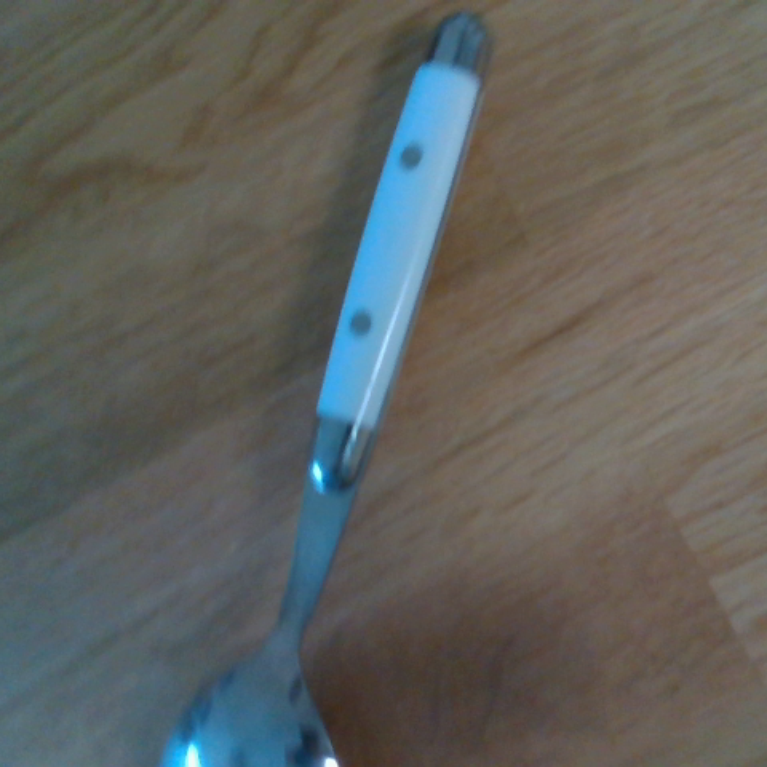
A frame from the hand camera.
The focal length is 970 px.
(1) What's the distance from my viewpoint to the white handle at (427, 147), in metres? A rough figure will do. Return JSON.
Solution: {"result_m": 0.20}
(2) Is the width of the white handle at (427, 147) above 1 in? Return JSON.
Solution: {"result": false}
